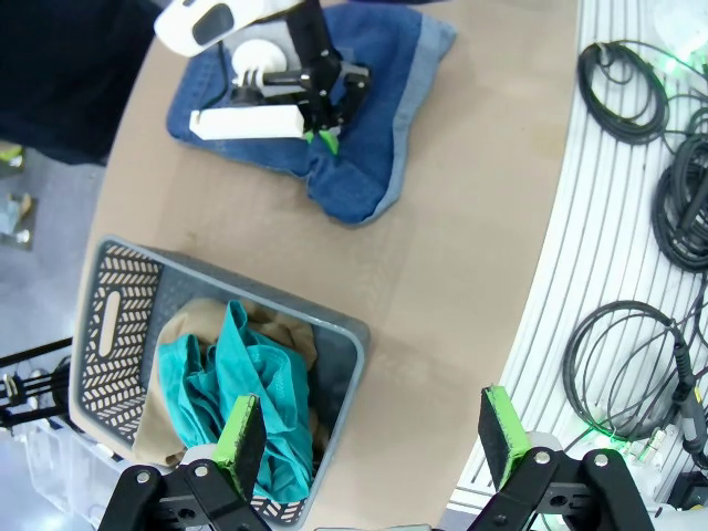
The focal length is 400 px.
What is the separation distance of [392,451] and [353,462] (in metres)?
0.05

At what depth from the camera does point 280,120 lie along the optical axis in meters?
0.24

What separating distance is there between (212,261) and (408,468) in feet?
1.14

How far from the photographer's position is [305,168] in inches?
16.32

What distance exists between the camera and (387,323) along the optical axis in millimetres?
442

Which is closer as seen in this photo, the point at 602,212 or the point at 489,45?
the point at 489,45

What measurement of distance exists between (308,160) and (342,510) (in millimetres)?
427

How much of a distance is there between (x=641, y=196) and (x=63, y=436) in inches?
87.88

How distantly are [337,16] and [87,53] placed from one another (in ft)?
1.21

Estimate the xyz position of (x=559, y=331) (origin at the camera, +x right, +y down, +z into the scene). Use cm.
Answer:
(30.9, 9.6, 54.5)

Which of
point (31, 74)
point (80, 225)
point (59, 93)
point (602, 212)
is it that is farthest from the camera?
point (80, 225)

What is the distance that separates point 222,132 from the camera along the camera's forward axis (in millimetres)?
253

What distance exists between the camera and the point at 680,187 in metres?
0.47

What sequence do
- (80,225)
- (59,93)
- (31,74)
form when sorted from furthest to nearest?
1. (80,225)
2. (59,93)
3. (31,74)

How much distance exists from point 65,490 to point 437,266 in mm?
2204

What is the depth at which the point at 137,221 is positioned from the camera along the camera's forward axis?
1.633 feet

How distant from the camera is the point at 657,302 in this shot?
1.676 feet

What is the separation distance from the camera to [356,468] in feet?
1.47

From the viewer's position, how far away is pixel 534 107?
41.3cm

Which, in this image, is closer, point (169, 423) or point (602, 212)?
point (169, 423)

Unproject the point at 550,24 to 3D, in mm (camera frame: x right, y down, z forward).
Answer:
(253, -312, 406)

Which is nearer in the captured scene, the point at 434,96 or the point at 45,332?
the point at 434,96

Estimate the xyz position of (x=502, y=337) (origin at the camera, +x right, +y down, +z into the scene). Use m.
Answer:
(0.165, 0.078, 0.421)
